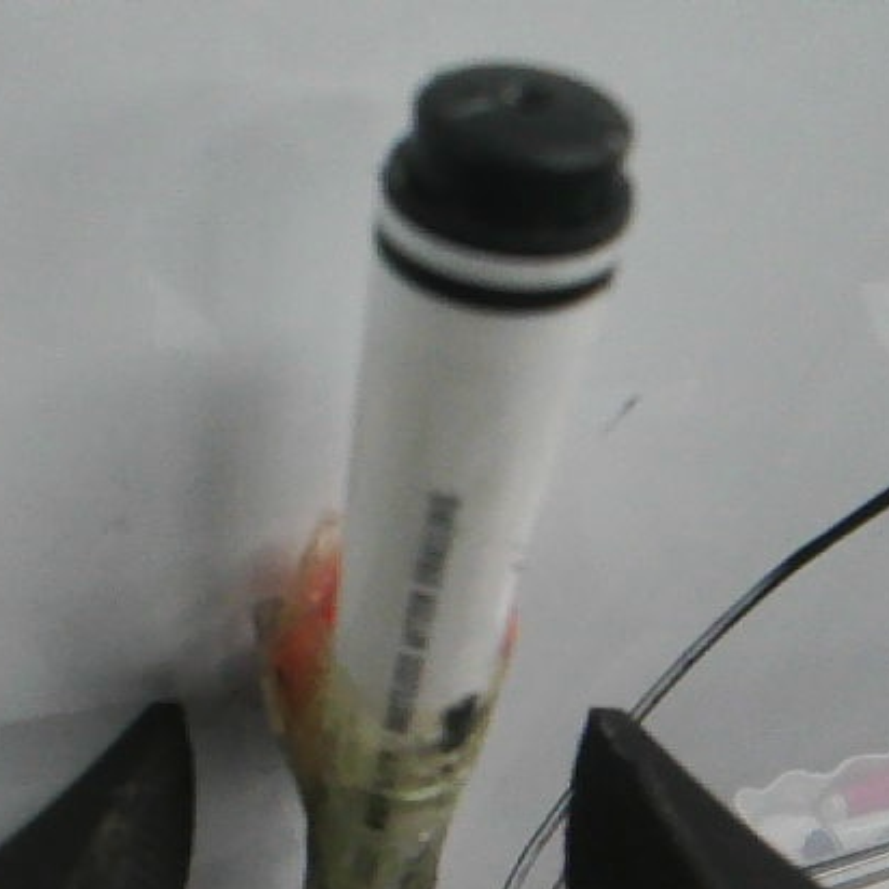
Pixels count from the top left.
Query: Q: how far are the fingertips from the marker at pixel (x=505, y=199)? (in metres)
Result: The separation between the fingertips and the marker at pixel (x=505, y=199) measures 0.073 m.
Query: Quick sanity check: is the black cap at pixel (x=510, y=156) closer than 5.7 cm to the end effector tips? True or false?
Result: false
